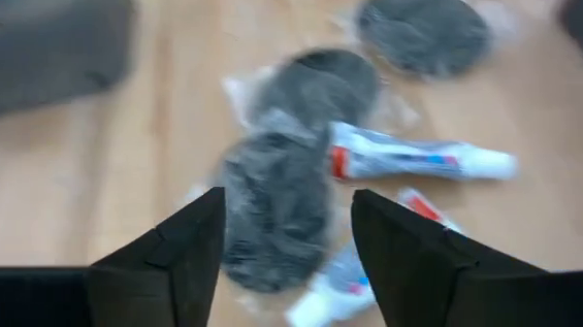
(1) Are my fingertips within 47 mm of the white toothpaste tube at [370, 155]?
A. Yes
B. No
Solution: B
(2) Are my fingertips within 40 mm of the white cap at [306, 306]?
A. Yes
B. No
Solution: B
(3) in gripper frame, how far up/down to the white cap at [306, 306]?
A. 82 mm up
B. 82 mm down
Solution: B
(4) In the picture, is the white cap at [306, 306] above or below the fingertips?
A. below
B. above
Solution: A
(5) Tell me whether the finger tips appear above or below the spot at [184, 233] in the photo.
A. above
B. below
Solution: A
